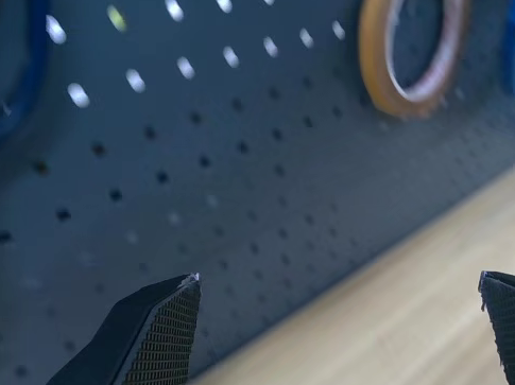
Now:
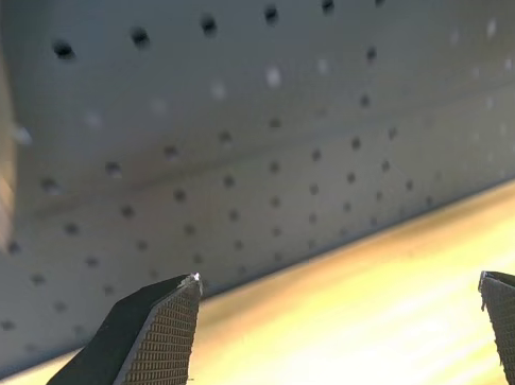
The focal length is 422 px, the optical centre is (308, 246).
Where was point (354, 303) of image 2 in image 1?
[288, 372]
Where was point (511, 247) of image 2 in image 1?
[412, 292]
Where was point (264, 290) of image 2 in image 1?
[206, 378]
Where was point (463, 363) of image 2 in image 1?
out of view
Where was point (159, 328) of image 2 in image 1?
on the gripper
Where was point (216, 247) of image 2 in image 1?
hidden
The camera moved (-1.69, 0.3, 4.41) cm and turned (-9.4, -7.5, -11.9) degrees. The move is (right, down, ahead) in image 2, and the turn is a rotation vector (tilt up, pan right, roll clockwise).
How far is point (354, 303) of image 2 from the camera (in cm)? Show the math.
In image 1: (288, 372)
Lens distortion: small
Corrected for the turn = (288, 372) rotated by (9.4, 7.5, 11.9) degrees = (325, 299)
Parallax in x = 325 − 354 = -29 px
Pixels from centre = 325 − 308 = 17 px
Depth = (focal length × move right − pixels from centre × move ahead) ÷ parallax = (422 × (-1.69) − 17 × 4.41) ÷ (-29) = (-713.18 − 74.97) ÷ (-29) = -788.15 ÷ (-29) = 27.2 cm
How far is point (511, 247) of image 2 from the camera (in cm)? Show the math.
In image 1: (412, 292)
Lens distortion: small
Corrected for the turn = (412, 292) rotated by (9.4, 7.5, 11.9) degrees = (466, 250)
Parallax in x = 466 − 511 = -45 px
Pixels from centre = 466 − 308 = 158 px
Depth = (focal length × move right − pixels from centre × move ahead) ÷ parallax = (422 × (-1.69) − 158 × 4.41) ÷ (-45) = (-713.18 − 696.78) ÷ (-45) = -1409.96 ÷ (-45) = 31.3 cm
